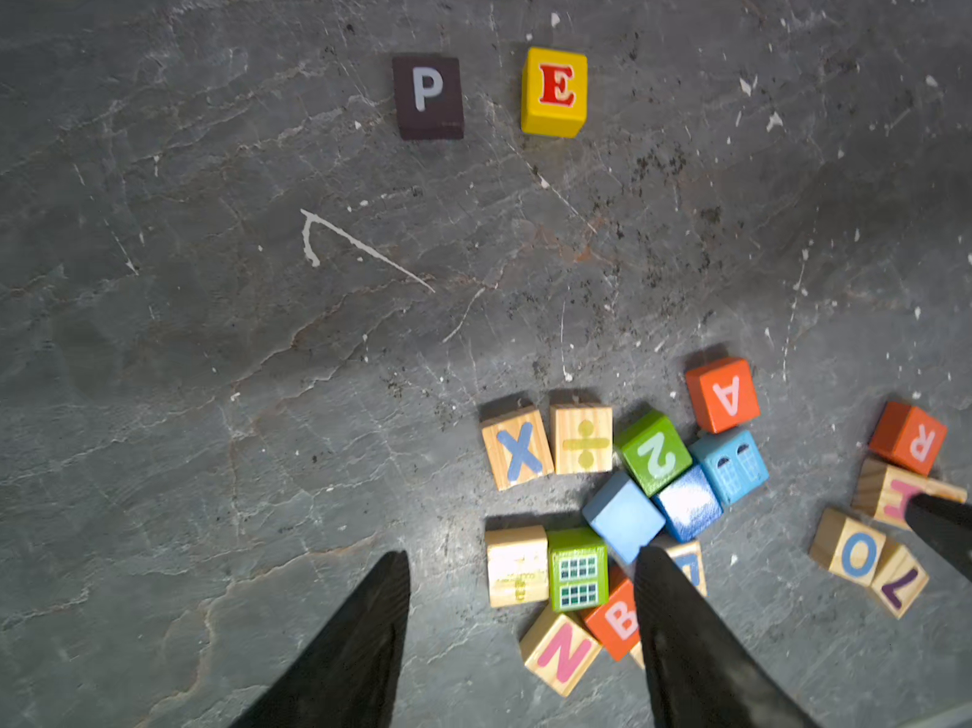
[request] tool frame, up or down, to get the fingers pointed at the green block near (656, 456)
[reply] Down
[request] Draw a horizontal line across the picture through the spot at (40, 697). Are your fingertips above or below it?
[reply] Above
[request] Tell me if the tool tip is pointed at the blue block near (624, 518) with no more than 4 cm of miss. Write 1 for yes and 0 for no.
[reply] 0
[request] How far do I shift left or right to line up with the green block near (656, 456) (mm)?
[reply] Right by 68 mm
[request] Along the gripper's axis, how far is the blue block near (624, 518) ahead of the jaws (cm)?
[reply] 8.5 cm
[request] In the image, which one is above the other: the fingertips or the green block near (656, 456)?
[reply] The green block near (656, 456)
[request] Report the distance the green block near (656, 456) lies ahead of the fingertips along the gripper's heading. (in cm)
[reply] 9.9 cm
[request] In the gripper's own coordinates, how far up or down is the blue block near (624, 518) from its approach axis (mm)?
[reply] Down by 78 mm
